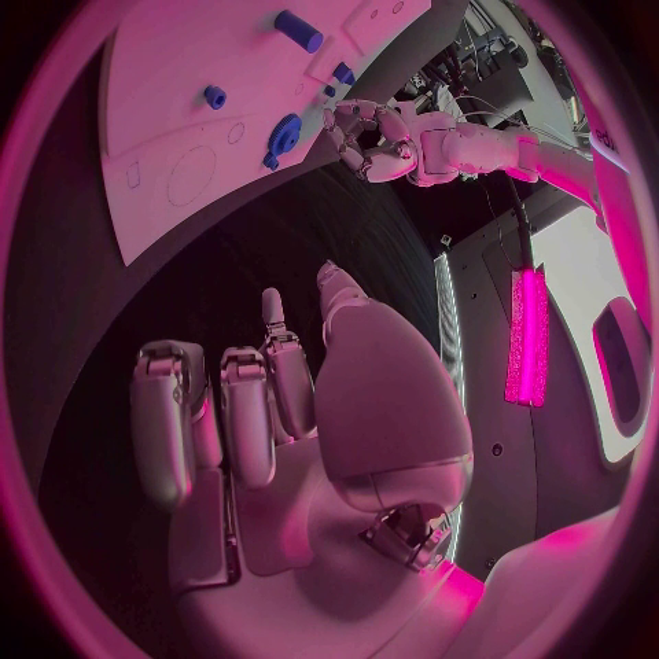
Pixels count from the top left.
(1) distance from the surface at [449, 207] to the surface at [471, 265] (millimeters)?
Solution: 740mm
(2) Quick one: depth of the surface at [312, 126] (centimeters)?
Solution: 26.5cm
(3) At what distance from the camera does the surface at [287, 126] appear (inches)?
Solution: 7.8in
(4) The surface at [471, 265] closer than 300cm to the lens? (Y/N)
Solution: Y
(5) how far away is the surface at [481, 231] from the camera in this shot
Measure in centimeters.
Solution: 200.2cm
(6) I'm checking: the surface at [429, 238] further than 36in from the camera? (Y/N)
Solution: Y
